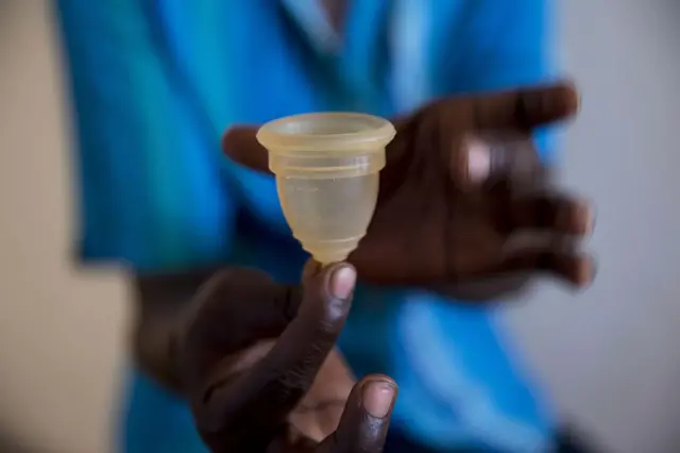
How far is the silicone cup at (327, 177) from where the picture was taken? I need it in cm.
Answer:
33.0 cm or so.
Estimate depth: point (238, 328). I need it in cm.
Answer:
The camera is 38.9 cm from point (238, 328).
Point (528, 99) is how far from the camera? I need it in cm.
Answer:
39.8 cm or so.
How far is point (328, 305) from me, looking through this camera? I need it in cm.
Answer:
Roughly 33.7 cm.
